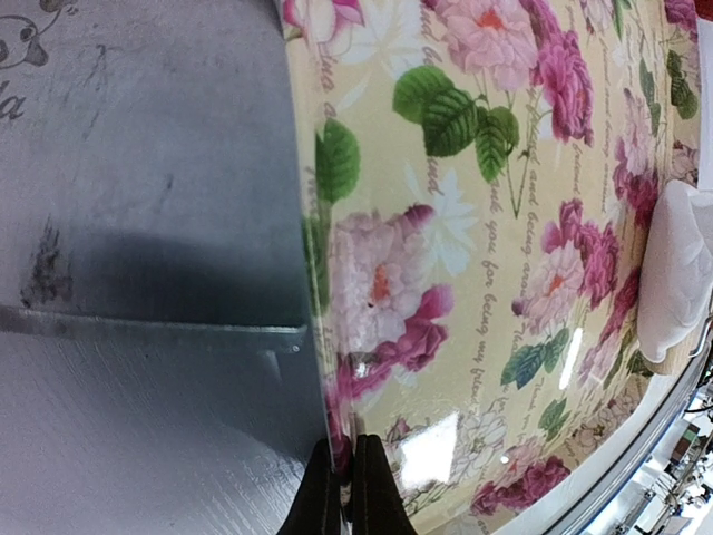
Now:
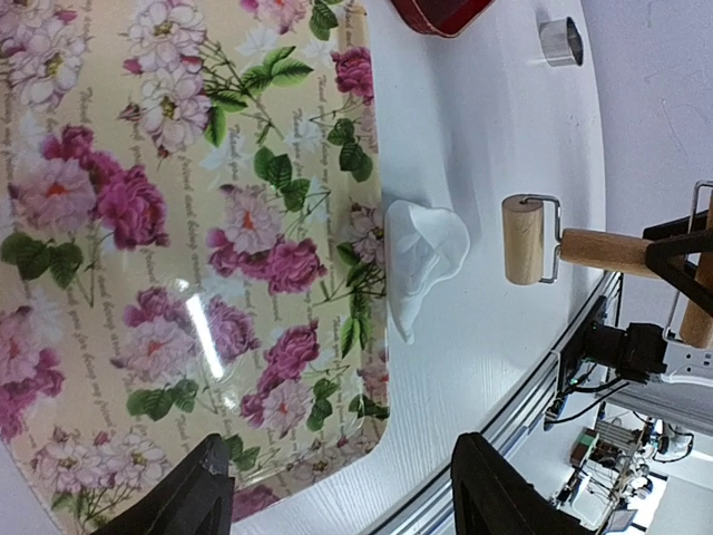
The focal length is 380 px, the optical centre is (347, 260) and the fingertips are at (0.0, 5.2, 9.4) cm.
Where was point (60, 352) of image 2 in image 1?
[455, 293]
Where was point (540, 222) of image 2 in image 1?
out of view
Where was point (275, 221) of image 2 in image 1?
[647, 143]
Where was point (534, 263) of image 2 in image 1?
out of view
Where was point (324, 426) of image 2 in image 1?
[610, 384]
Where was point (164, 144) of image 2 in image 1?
[589, 17]
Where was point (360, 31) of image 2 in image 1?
out of view
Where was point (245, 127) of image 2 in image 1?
[633, 30]
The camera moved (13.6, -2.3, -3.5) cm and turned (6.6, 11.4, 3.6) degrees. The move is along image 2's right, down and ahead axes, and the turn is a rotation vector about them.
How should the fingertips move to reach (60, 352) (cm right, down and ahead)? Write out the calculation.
Same point in image 1: (455, 293)
Lens distortion: too large to triangulate
Depth by eye ≈ 13.0 cm
Right of the camera ≈ -12.5 cm
Down from the camera ≈ 4.0 cm
From the fingertips = (right, down, depth) - fingertips = (-12.5, 4.0, 13.0) - (0.0, 5.2, 9.4) = (-12.5, -1.2, 3.6) cm
Would the fingertips close on that exact spot? no
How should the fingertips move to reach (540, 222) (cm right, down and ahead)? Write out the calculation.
Same point in image 1: out of view, so can't triangulate
Depth by eye ≈ 23.3 cm
Right of the camera ≈ 13.1 cm
Down from the camera ≈ -2.6 cm
From the fingertips = (right, down, depth) - fingertips = (13.1, -2.6, 23.3) - (0.0, 5.2, 9.4) = (13.1, -7.8, 13.9) cm
Would the fingertips close on that exact spot? no
